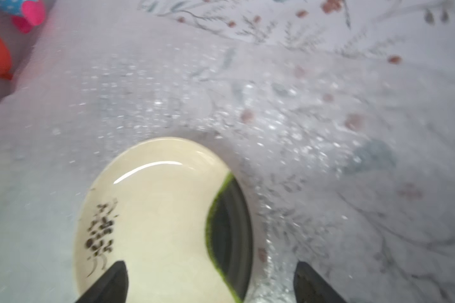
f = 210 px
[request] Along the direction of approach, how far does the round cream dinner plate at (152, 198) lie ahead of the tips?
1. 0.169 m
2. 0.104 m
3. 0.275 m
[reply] 2. 0.104 m
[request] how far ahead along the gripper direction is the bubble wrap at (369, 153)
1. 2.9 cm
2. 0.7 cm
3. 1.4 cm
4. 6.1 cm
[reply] 4. 6.1 cm
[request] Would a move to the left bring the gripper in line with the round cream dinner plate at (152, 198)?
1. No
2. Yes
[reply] 2. Yes
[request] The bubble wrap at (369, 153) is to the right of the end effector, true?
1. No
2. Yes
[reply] 2. Yes
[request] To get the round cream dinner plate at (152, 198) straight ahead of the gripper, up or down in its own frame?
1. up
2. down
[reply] 2. down
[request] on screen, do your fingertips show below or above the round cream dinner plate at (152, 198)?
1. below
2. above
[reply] 1. below
